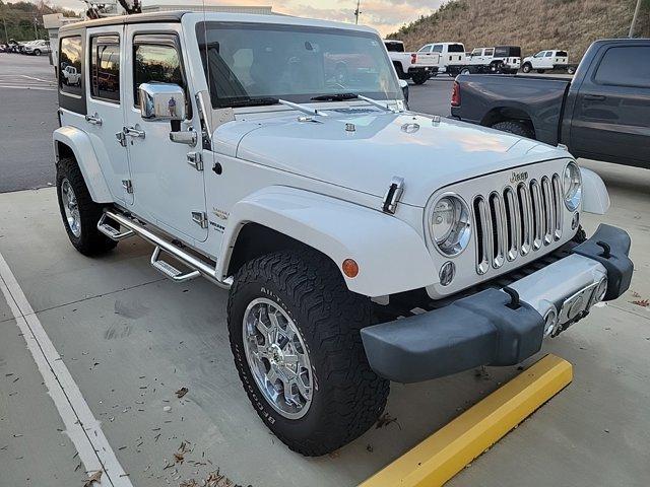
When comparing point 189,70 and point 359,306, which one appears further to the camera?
point 189,70

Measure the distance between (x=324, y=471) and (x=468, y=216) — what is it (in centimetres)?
129

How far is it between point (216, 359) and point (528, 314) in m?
1.91

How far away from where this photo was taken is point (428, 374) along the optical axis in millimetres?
1923

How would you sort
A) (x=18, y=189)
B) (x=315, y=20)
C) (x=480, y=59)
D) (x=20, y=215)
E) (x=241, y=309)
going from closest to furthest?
1. (x=241, y=309)
2. (x=315, y=20)
3. (x=20, y=215)
4. (x=18, y=189)
5. (x=480, y=59)

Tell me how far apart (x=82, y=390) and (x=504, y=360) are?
2239 mm

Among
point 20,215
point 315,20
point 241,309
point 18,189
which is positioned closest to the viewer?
point 241,309

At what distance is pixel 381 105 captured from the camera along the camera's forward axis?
3.53m

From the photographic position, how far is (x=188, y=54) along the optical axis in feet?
9.89

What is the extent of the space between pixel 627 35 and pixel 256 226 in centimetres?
4644

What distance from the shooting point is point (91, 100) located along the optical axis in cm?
426

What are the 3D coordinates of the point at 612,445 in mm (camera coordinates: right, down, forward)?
(1371, 965, 2553)

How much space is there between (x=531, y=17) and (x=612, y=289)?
53.9 metres

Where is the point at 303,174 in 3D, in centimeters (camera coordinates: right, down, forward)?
(-10, -32, 243)

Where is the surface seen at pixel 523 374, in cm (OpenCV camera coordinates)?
(108, 71, 291)

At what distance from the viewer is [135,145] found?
3.71m

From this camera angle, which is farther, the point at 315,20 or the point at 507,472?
the point at 315,20

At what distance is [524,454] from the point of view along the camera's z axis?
8.16 feet

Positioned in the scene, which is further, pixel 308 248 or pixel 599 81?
pixel 599 81

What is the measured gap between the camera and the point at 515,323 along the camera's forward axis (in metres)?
2.00

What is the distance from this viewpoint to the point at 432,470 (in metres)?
2.22

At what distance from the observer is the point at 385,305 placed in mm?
2318

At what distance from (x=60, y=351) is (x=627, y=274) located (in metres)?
3.24
